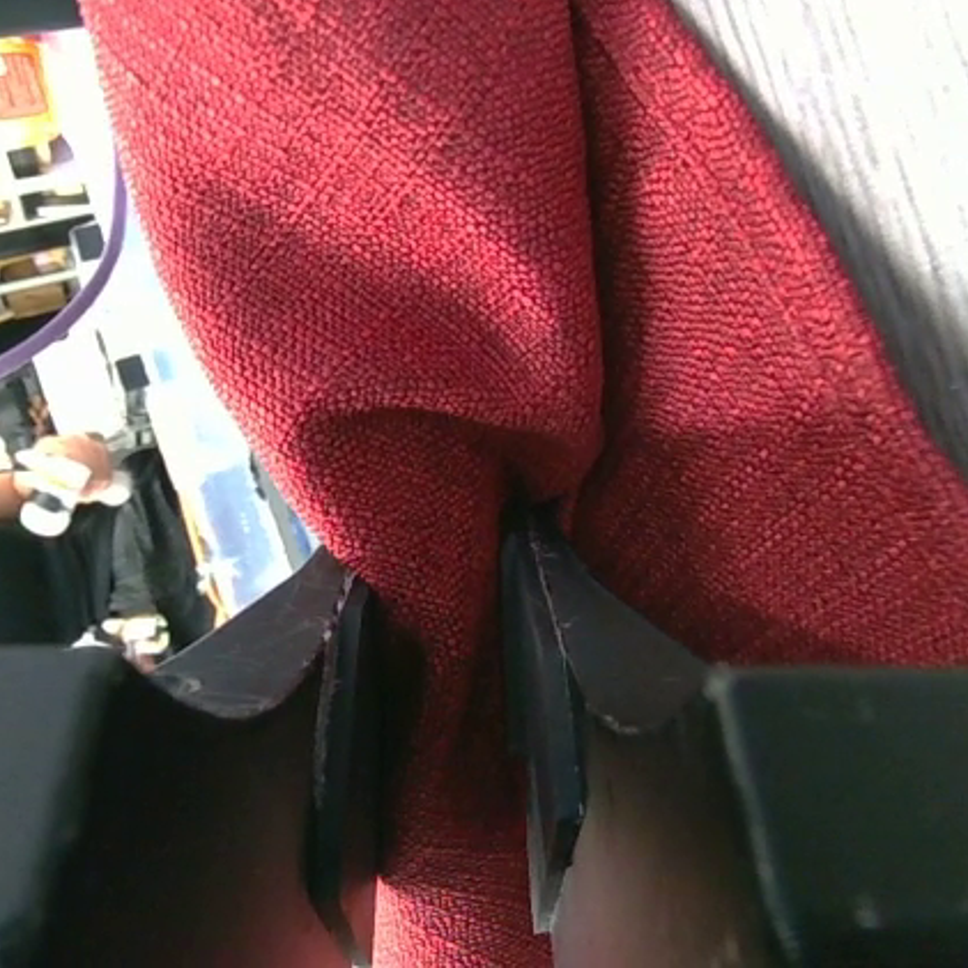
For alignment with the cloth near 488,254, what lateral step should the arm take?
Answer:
0.004 m right
